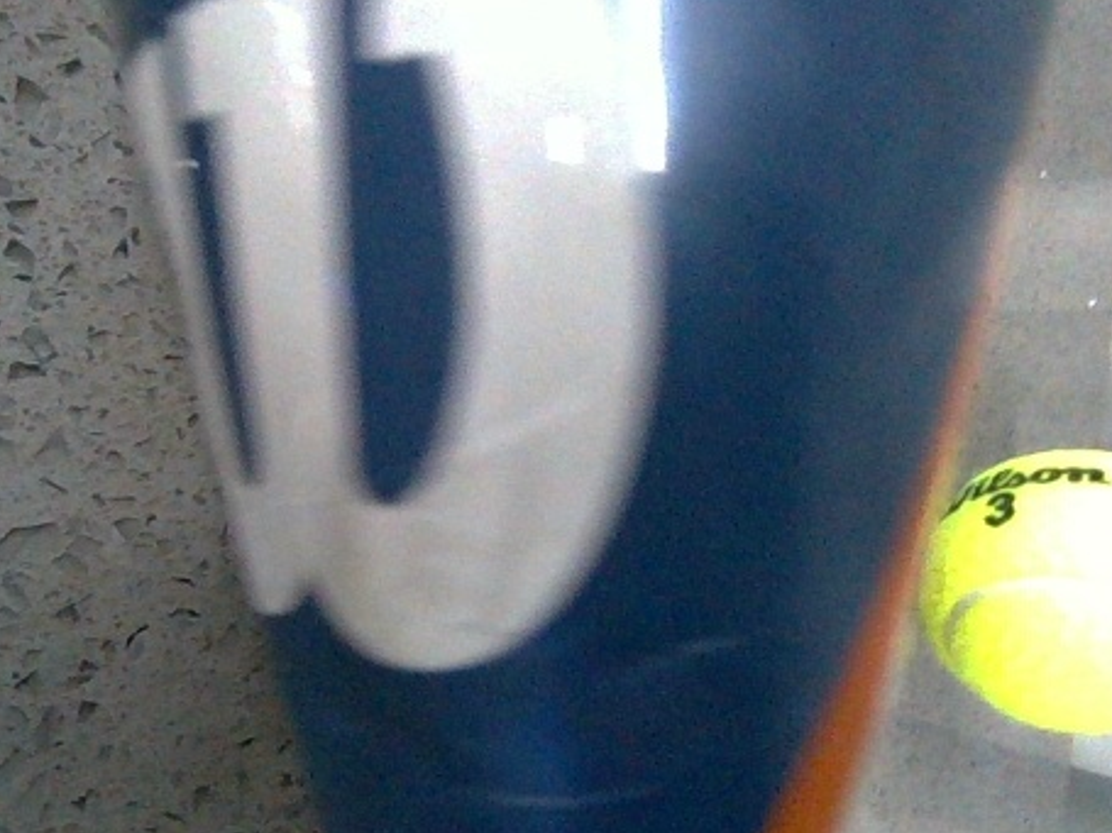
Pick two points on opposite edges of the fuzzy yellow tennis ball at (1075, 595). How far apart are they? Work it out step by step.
True size ≈ 6.7 cm
Opposite edges: (1075, 450), (1075, 736)
Apparent size = 736 − 450 = 286 px
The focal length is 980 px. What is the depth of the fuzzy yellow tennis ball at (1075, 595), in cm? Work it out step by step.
Distance = focal length × true size ÷ apparent size = 980 × 6.7 ÷ 286 = 23.0 cm
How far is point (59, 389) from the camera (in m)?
0.094
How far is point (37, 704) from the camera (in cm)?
9.4
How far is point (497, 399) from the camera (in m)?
0.090
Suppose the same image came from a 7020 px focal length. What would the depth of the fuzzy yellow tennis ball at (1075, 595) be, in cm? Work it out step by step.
Distance = focal length × true size ÷ apparent size = 7020 × 6.7 ÷ 286 = 164.5 cm
